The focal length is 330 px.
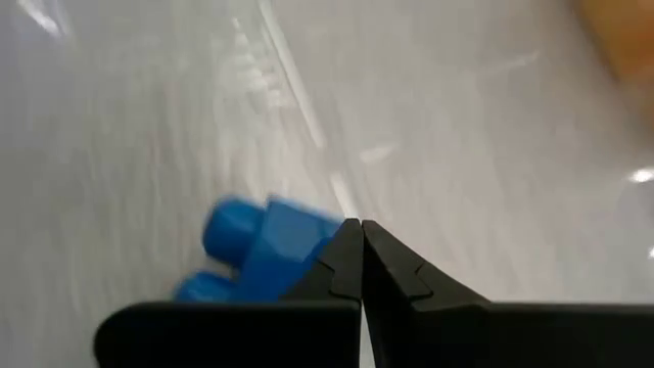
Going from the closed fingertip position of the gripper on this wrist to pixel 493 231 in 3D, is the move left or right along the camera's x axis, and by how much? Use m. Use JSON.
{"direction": "right", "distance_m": 0.078}

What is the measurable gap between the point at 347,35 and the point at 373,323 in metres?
0.169

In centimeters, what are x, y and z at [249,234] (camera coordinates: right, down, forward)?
(-2.8, 1.9, 12.2)

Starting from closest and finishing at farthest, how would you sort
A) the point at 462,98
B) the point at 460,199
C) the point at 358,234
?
1. the point at 358,234
2. the point at 460,199
3. the point at 462,98

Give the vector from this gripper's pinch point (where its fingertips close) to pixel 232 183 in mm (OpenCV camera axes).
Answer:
(-56, -19, 51)

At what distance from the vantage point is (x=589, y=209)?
0.189 metres

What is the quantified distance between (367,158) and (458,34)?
0.370 ft

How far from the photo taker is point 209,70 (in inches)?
6.99

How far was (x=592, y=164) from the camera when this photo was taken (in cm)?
19.9

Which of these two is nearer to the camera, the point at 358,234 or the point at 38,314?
the point at 358,234

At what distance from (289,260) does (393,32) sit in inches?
6.31

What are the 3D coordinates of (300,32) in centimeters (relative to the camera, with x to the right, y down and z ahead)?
(-1.5, -8.9, 19.5)

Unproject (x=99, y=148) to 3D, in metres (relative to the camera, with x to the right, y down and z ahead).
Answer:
(-0.107, -0.017, 0.156)

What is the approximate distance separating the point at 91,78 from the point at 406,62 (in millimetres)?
172

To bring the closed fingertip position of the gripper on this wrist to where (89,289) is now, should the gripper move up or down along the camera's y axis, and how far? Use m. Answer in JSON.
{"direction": "down", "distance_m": 0.026}

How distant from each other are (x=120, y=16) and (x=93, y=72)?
3.7 centimetres

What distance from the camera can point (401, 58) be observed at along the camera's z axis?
0.658 ft

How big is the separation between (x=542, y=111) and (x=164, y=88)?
0.727ft

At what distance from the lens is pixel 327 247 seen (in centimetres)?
8.3

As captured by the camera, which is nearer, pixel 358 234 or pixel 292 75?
pixel 358 234

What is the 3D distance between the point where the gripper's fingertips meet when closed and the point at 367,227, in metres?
0.012

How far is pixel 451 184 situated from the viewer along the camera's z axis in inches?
7.05

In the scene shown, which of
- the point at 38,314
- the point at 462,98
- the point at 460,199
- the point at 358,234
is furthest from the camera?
the point at 462,98

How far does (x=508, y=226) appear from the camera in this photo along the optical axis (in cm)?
17.7

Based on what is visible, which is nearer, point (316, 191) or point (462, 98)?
point (316, 191)

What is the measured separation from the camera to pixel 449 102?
19.6 cm

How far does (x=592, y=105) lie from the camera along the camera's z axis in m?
0.214
